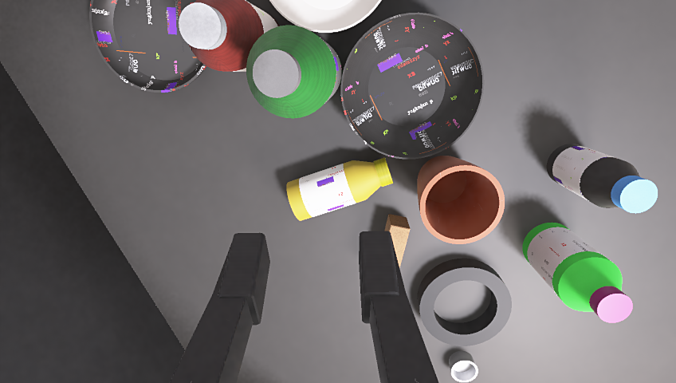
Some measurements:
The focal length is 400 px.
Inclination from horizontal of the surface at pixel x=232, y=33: 61 deg
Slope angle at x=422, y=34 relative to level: 49 deg
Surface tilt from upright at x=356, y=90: 41 deg
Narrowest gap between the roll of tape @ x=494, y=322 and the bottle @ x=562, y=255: 3.7cm
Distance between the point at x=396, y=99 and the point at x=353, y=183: 10.4cm
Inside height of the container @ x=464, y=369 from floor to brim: 1.5cm
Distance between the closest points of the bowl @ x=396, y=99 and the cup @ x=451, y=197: 1.0cm
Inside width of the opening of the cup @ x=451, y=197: 6.9cm
